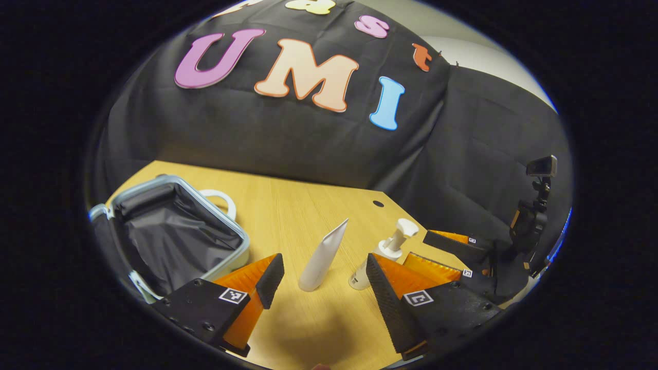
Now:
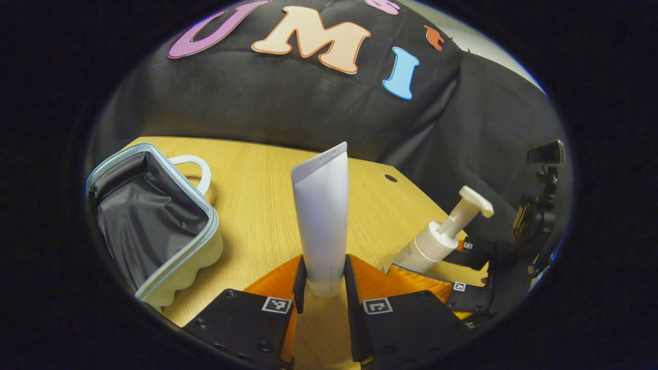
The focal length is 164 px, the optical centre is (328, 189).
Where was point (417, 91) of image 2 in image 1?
[402, 121]
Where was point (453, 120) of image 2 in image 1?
[438, 143]
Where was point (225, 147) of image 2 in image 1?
[237, 179]
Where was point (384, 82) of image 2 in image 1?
[371, 116]
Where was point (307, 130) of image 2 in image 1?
[305, 164]
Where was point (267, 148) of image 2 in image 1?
[272, 180]
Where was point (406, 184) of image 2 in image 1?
[392, 207]
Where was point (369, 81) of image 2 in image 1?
[358, 117]
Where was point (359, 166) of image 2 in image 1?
[350, 194]
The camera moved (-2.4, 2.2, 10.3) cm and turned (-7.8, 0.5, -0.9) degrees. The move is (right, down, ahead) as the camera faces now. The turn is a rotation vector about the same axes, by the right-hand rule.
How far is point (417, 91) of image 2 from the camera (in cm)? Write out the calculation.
Same point in image 1: (402, 121)
Lens distortion: too large to triangulate
Depth by eye ≈ 51.0 cm
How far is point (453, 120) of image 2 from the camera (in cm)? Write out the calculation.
Same point in image 1: (438, 143)
Lens distortion: too large to triangulate
Depth by eye ≈ 56.7 cm
